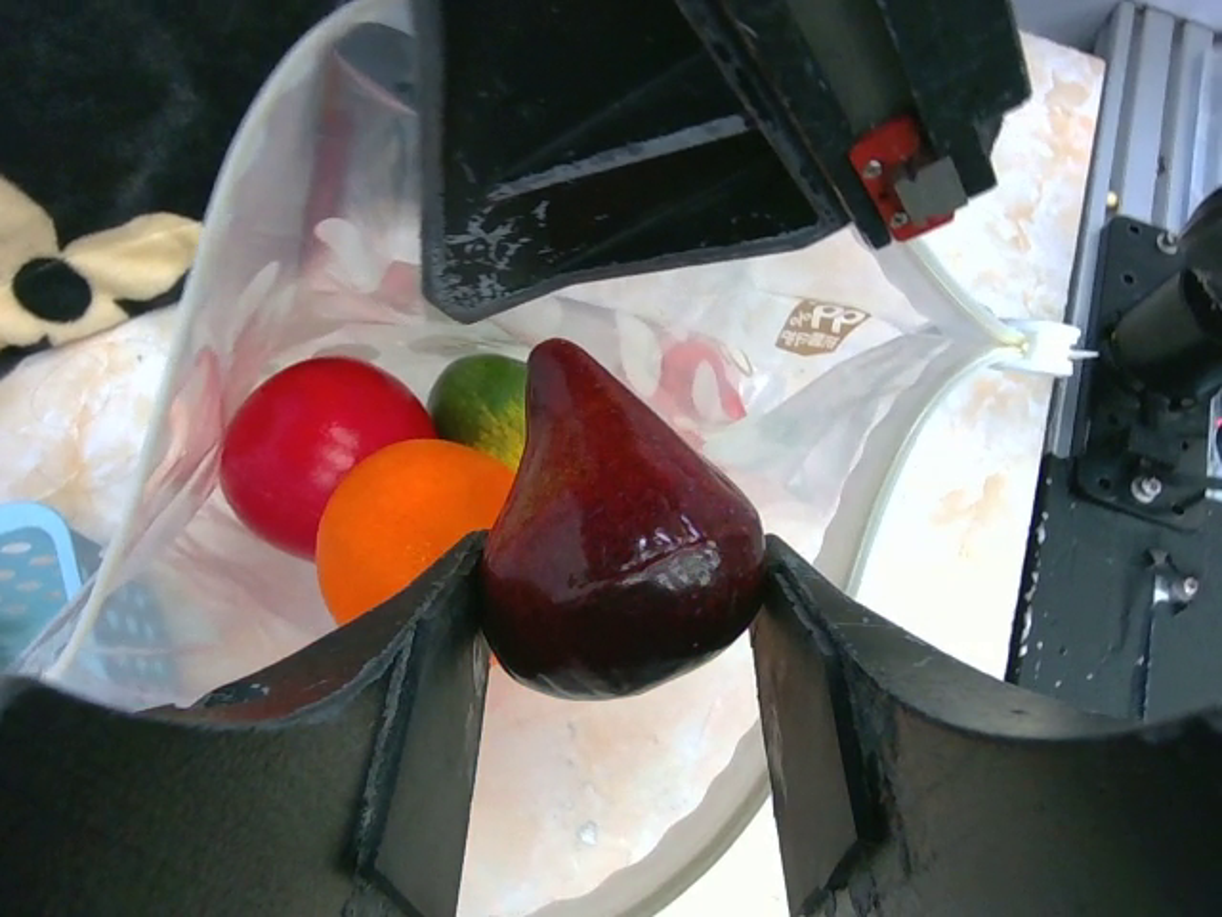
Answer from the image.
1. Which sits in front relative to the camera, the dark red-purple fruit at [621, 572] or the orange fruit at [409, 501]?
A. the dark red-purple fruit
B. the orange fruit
A. the dark red-purple fruit
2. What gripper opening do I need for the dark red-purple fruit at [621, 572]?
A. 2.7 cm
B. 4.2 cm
B. 4.2 cm
